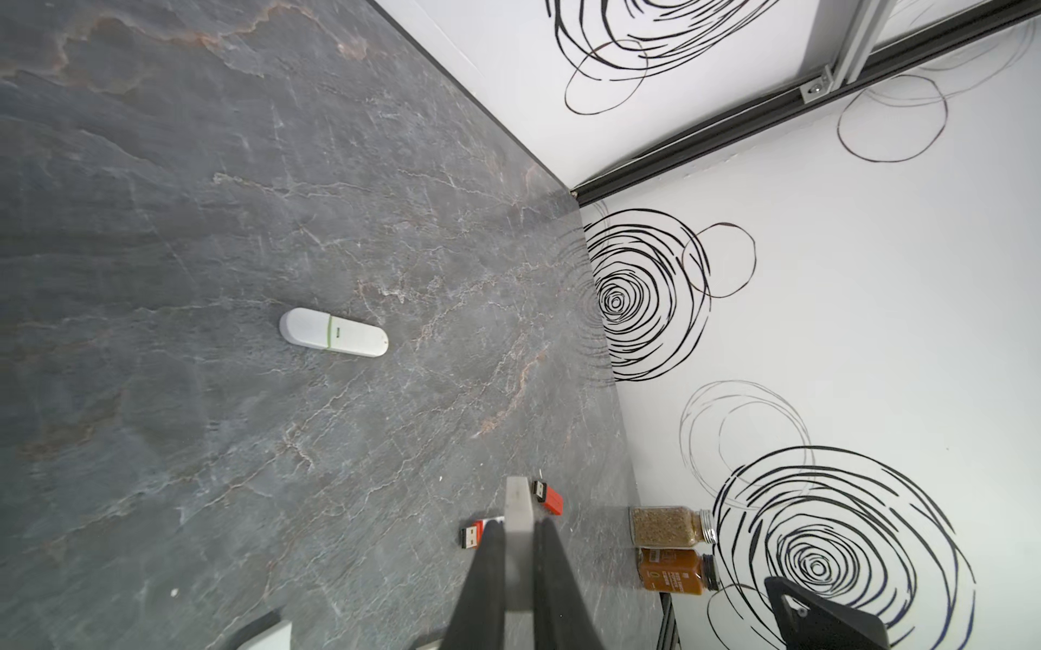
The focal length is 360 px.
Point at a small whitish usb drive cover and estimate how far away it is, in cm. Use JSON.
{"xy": [309, 328], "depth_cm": 18.0}
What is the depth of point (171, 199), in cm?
14.9
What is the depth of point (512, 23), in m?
0.39
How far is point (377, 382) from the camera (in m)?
0.22
